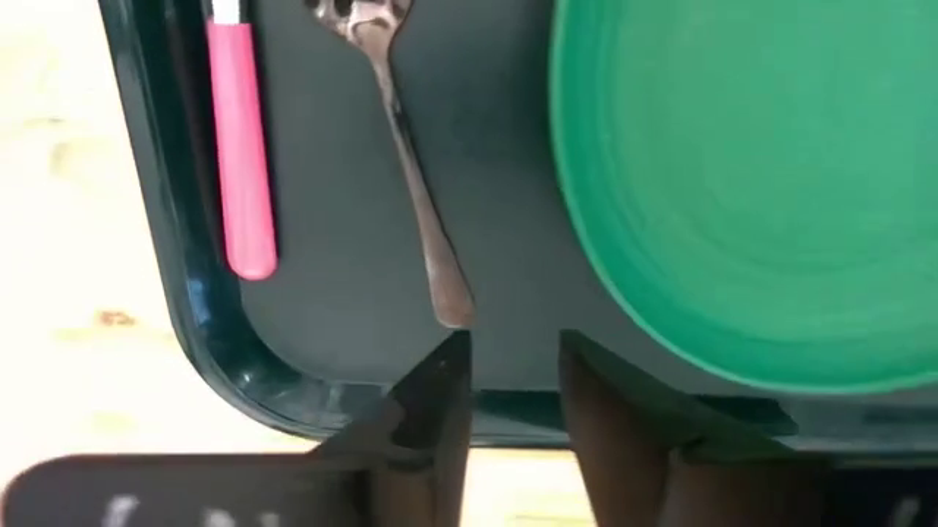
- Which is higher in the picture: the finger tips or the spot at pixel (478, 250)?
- The spot at pixel (478, 250)
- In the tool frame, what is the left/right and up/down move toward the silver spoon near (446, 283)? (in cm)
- 2.3 cm left, then 2.6 cm down
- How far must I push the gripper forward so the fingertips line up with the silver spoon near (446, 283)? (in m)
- Approx. 0.106 m
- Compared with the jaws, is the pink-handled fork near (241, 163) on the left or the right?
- Left
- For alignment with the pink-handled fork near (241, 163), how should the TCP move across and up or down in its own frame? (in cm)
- 9.9 cm left, then 3.2 cm up
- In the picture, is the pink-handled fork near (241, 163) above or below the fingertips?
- Above
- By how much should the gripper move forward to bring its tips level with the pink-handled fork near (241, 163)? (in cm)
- Approx. 8.6 cm
